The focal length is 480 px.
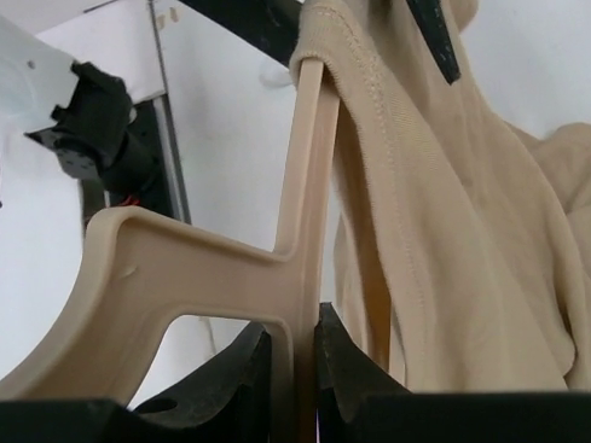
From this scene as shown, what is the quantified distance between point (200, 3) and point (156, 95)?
18.93 inches

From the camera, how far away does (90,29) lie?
685 mm

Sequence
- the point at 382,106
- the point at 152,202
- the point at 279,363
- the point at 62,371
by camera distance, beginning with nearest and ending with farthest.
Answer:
1. the point at 62,371
2. the point at 279,363
3. the point at 382,106
4. the point at 152,202

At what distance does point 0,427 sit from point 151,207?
0.515m

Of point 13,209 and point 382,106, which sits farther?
point 13,209

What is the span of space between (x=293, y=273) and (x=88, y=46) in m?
0.670

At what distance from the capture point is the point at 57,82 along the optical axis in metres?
0.407

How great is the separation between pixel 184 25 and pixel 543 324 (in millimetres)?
551

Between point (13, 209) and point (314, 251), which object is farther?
point (13, 209)

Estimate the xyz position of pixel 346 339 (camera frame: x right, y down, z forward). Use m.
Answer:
(0.012, 0.027, 0.108)

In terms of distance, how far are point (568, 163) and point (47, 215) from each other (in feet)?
1.839

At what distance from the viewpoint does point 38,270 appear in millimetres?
547

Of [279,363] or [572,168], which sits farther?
[572,168]

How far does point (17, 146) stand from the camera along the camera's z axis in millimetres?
638

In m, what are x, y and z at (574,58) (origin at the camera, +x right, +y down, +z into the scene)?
(0.277, -0.162, 0.468)

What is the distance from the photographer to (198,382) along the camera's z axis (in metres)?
0.086

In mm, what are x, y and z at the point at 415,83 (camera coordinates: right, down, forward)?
(48, -55, 192)

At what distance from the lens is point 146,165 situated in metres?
0.522

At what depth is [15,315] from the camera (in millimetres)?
531

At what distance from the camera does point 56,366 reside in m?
0.070

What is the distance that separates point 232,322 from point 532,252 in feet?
0.902

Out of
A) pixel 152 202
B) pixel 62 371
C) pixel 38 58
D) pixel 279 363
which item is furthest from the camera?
pixel 152 202

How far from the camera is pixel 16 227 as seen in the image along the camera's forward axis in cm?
58.2
